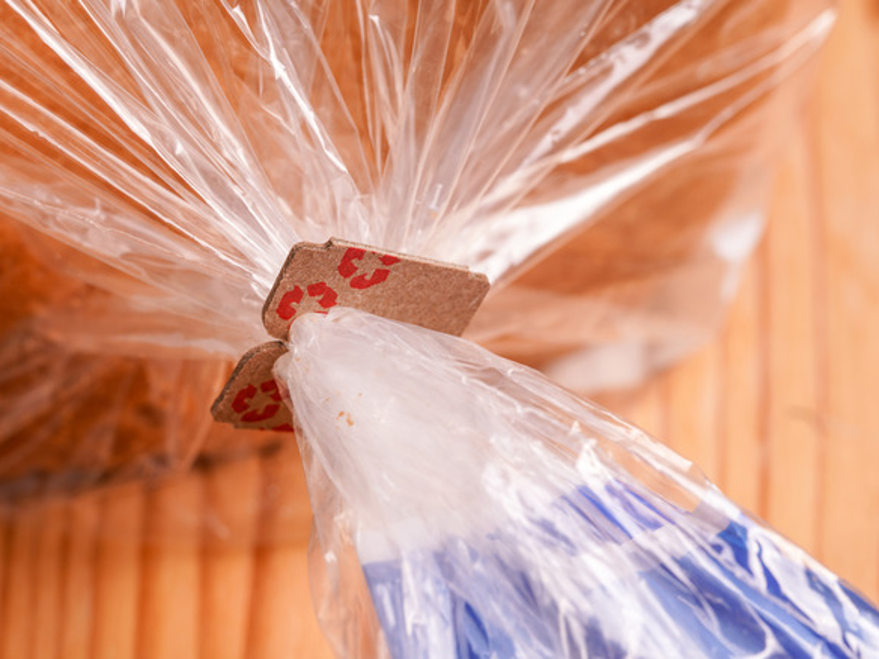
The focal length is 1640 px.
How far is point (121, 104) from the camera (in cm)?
14.8
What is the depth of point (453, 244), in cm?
16.3
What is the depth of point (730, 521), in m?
0.15
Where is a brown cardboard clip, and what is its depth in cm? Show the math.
Position in the image: (345, 289)
Edges: (212, 406), (456, 265)
Size in the image = √((456 − 212)² + (406 − 265)²) = 282 px
Physical size ≈ 2.6 cm
Distance = focal length × physical size / size in the image = 1640 × 2.6 / 282 = 15.1 cm
